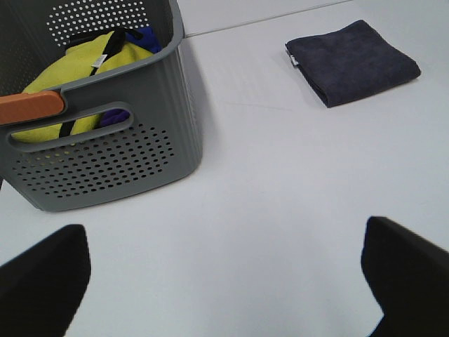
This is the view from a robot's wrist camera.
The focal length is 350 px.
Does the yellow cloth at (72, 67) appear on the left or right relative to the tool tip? left
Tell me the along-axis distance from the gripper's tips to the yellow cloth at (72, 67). around 38.2 centimetres
